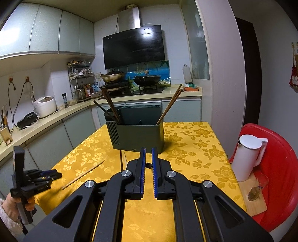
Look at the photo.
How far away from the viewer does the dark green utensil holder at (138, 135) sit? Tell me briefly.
15.9 inches from the camera.
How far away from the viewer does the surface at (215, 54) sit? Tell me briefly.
24.2 inches from the camera.
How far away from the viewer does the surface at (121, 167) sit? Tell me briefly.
13.9 inches from the camera.
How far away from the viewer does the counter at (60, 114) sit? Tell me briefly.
33.2 inches from the camera.
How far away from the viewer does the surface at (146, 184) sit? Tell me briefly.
11.2 inches from the camera.
